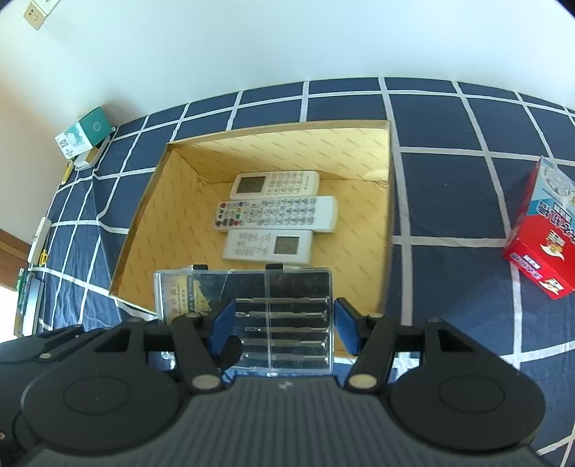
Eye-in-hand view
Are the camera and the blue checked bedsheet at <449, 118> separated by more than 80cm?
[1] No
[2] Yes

[1]

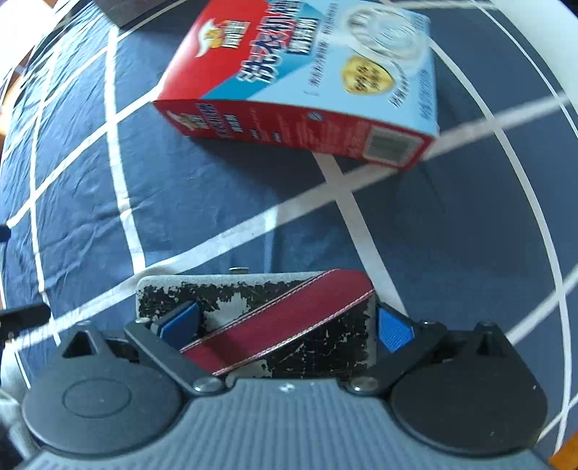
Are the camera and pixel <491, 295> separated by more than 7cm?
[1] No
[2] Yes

[2]

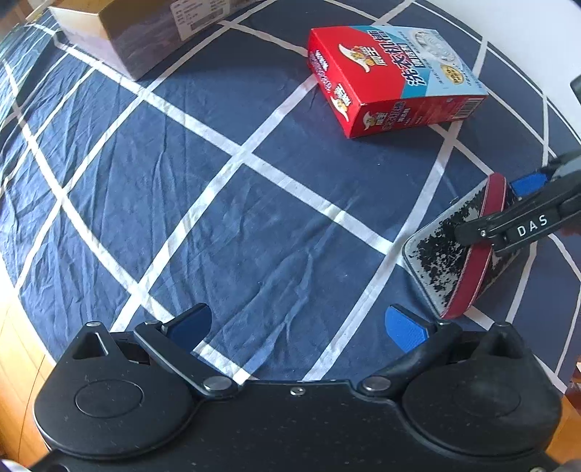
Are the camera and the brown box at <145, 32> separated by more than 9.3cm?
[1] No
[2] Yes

[2]

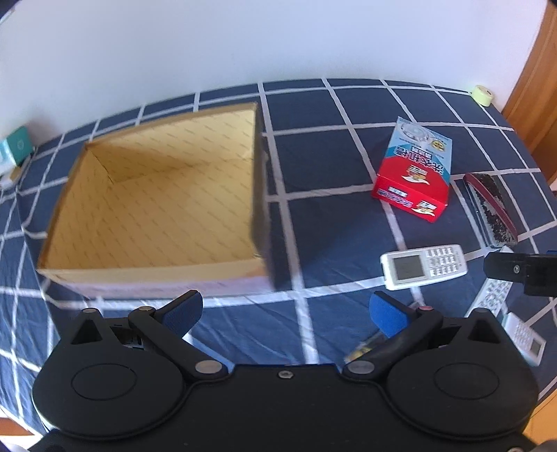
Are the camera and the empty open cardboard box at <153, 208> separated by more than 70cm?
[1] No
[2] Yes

[1]

